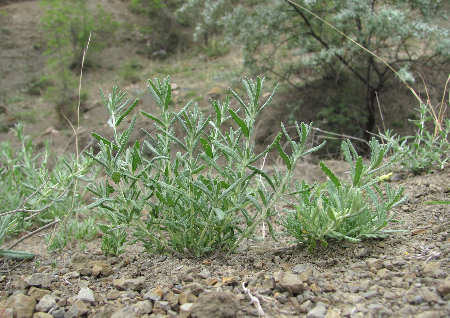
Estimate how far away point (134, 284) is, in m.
0.54
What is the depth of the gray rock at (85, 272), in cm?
60.9
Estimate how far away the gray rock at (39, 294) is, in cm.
53.2
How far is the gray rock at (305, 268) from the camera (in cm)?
57.0
